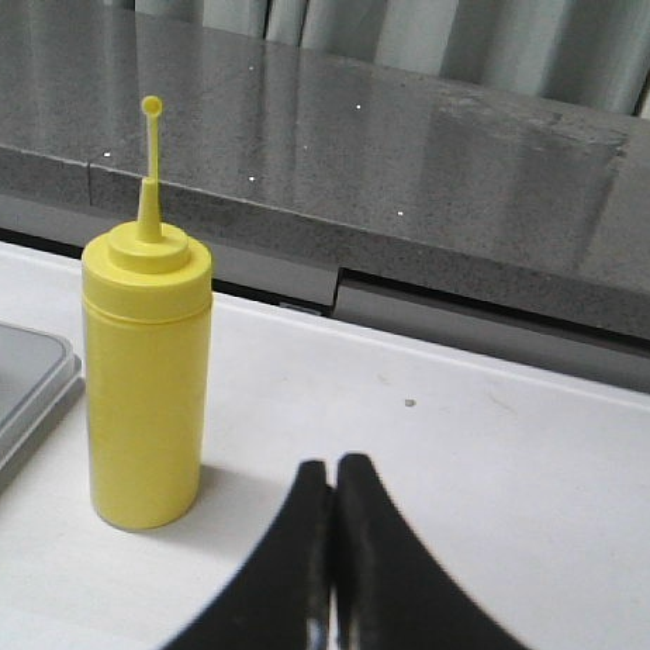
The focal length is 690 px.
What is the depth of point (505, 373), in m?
0.59
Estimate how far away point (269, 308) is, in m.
0.62
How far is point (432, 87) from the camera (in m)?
1.01
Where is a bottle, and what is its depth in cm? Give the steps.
Position in the image: (145, 270)
Edges: (83, 312), (210, 312)
Span in the image = 210 - 83 = 127 px
Real span: about 5.9 cm
Depth = focal length * real span / span in the image = 690 * 5.9 / 127 = 32.1 cm
